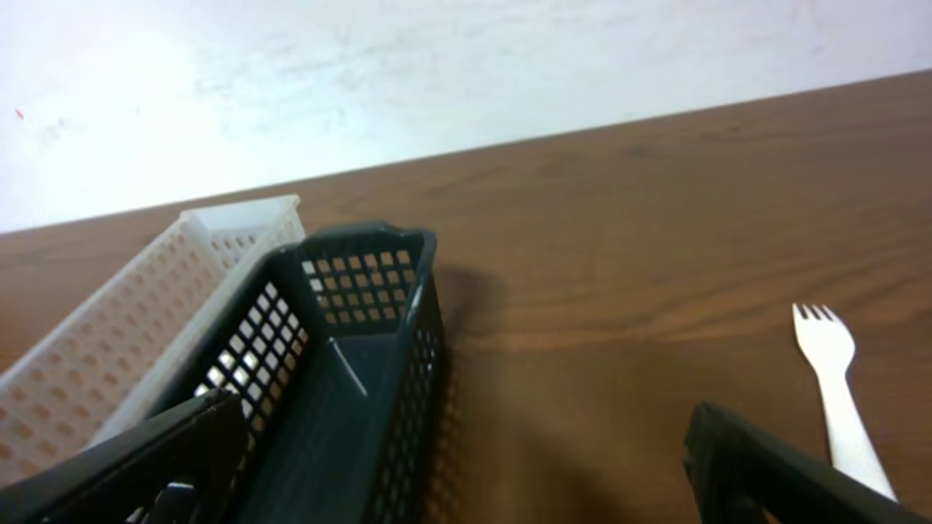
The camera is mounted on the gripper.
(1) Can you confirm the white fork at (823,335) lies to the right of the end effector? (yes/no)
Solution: yes
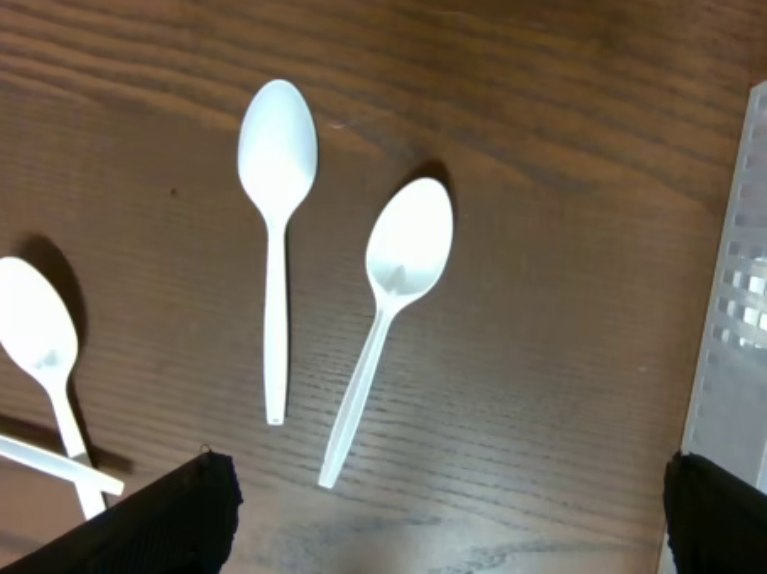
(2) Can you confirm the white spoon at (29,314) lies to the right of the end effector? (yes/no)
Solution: no
